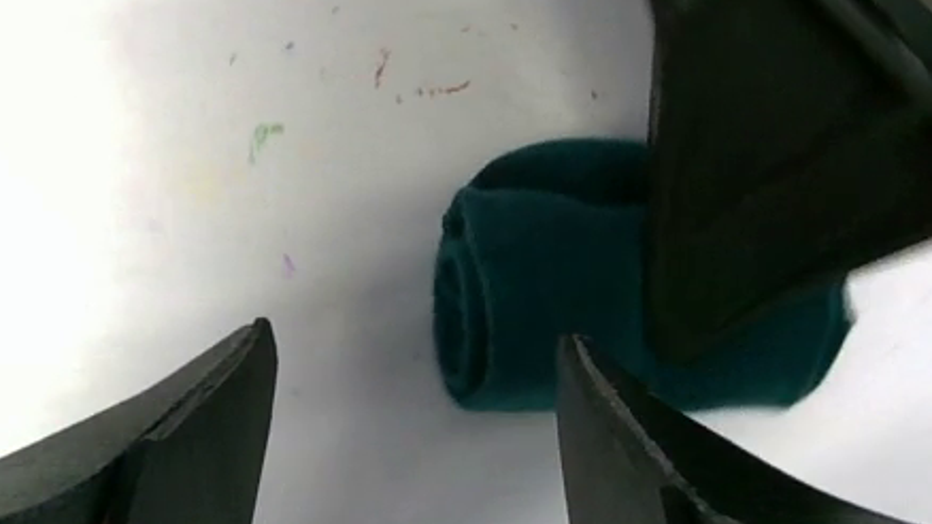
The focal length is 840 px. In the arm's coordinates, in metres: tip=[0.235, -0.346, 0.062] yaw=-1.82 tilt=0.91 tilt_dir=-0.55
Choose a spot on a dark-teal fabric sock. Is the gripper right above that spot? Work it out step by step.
Dark-teal fabric sock: pixel (543, 235)
Where the gripper would land: (348, 319)
Error right in the picture ≈ 0.036 m
Error up in the picture ≈ 0.021 m
Picture right, in the arm's axes = (cos(yaw), sin(yaw)) = (cos(-1.82), sin(-1.82)) = (-0.247, -0.969)
Picture up, in the arm's axes = (-sin(yaw), cos(yaw)) = (0.969, -0.247)
Move = error right × picture right + error up × picture up = 0.036 × (-0.247, -0.969) + 0.021 × (0.969, -0.247) = (0.011, -0.040) m
Goal = tip + move = (0.235, -0.346) + (0.011, -0.040) = (0.246, -0.386) m
Length of the move = √(0.011² + (-0.040)²) = 0.041 m
Lined up (within 0.02 m)? 0.041 ≥ 0.02, so no
